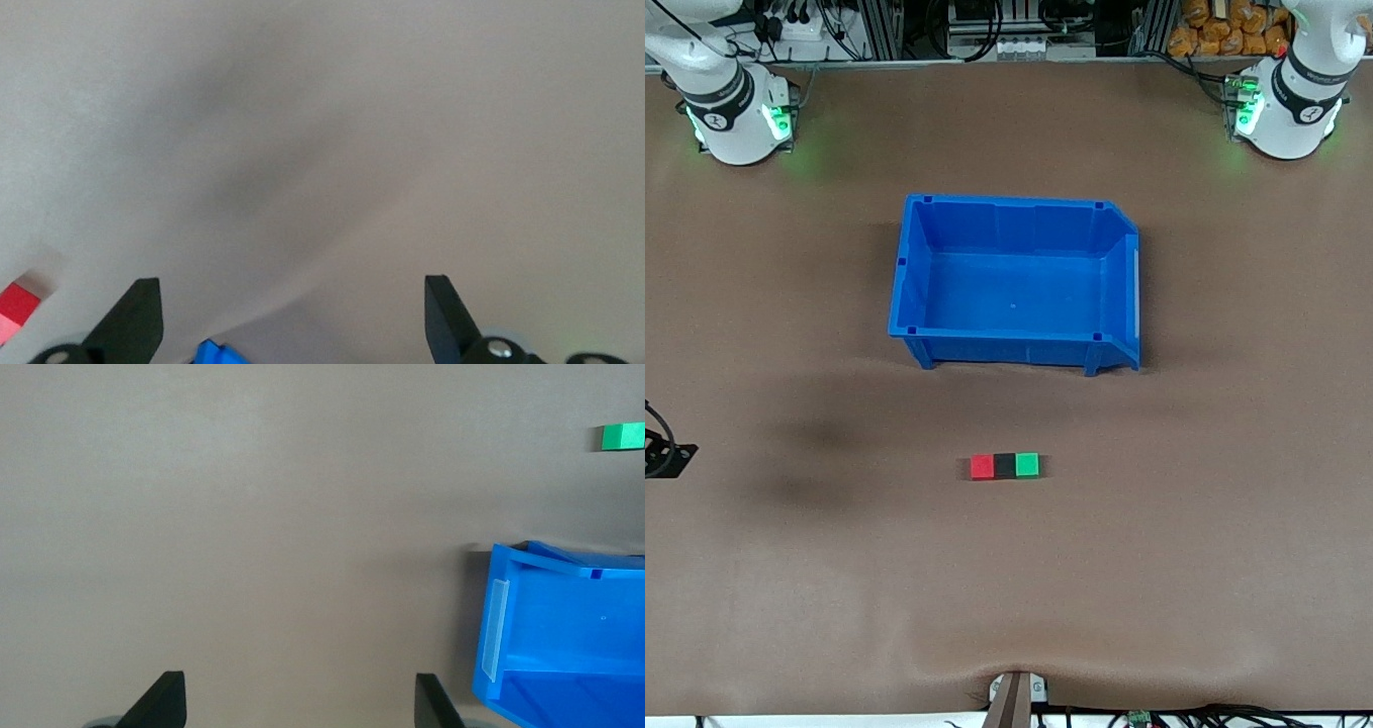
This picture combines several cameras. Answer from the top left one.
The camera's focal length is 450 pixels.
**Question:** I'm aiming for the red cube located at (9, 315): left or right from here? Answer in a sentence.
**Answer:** In this image, the red cube located at (9, 315) sits on the gripper's left.

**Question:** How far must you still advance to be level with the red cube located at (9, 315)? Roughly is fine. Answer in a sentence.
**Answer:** The fingertips would draw even with the red cube located at (9, 315) after a forward move of 10 inches.

